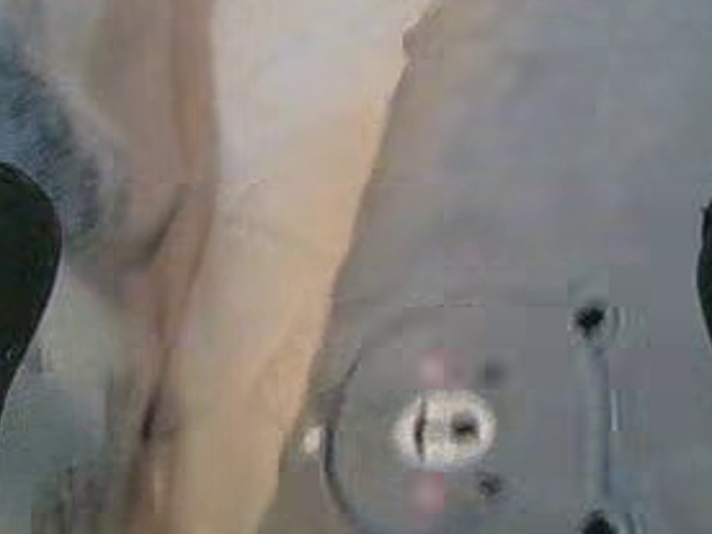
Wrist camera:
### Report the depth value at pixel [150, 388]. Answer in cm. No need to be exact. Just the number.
44

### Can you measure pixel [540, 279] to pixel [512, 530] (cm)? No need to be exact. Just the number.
7

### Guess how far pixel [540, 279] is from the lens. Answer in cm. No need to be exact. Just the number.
29

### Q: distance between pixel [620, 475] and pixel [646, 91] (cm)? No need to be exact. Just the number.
14

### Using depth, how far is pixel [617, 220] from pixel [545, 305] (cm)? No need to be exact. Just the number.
3

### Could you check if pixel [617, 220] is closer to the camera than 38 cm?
Yes

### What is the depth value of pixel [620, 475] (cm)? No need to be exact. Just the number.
25

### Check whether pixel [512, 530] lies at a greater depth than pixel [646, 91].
No

